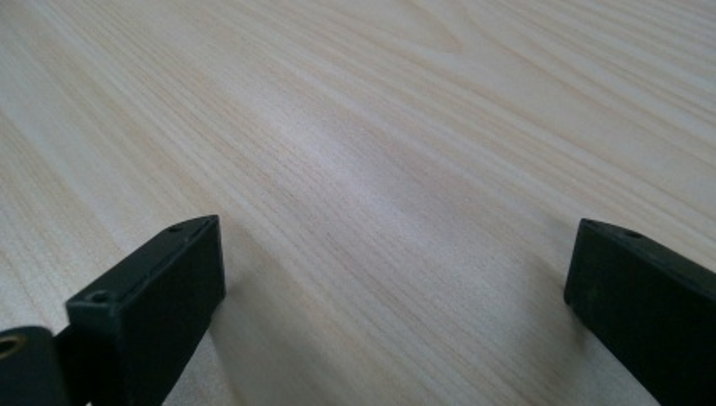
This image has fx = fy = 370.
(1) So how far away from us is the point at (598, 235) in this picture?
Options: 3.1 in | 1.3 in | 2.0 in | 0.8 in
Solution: 3.1 in
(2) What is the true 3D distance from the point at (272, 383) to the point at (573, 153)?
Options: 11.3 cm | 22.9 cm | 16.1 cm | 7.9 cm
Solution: 11.3 cm
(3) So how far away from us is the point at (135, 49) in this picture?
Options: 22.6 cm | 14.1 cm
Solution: 14.1 cm
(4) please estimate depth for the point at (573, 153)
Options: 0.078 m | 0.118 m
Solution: 0.118 m
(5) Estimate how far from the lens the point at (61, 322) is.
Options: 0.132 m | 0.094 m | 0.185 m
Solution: 0.094 m
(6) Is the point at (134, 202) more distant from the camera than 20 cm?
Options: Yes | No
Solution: No
